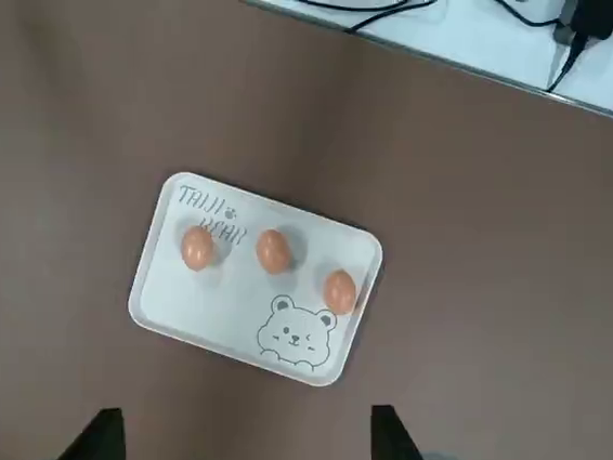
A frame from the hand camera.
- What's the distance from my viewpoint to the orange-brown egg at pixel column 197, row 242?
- 53.9 centimeters
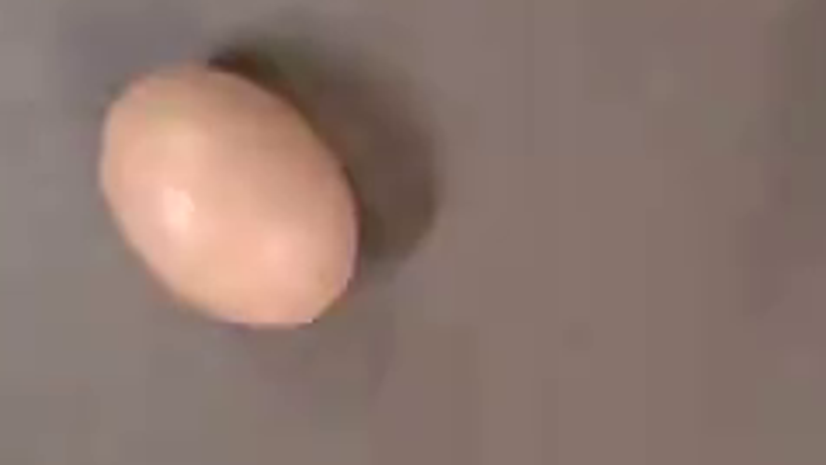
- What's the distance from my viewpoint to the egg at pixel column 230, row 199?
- 25.6 centimeters
